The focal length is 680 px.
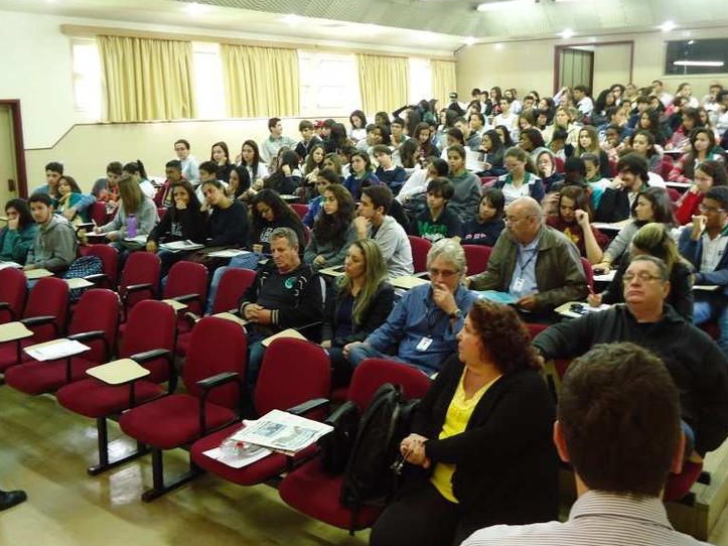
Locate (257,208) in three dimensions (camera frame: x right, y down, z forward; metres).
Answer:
(-0.82, -0.50, 5.14)

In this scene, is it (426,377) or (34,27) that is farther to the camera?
(34,27)

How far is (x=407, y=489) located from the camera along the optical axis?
2.42 meters

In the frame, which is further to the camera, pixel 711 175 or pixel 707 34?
pixel 707 34

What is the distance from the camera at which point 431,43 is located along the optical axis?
50.1ft

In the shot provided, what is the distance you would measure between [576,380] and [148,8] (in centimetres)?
942

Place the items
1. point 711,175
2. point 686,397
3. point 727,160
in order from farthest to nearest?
point 727,160 → point 711,175 → point 686,397

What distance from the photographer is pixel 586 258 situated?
15.0 feet

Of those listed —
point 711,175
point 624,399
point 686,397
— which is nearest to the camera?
point 624,399

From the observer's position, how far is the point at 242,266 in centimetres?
507

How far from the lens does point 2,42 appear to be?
8.34 metres

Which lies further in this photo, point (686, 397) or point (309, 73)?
point (309, 73)

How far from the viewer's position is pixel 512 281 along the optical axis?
3.92 m

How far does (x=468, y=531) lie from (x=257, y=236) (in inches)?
155

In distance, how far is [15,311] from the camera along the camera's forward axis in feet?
14.5

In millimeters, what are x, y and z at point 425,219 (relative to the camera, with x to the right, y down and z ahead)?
(495, -438, 5475)

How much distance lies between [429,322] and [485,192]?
202 centimetres

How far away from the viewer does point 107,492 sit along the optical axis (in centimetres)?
329

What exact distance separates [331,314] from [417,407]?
131 cm

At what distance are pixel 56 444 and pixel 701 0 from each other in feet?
42.6

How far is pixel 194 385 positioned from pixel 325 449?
1033mm

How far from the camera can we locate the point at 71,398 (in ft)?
10.9

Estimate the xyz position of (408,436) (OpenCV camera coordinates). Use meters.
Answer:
(0.15, 0.57, 2.43)
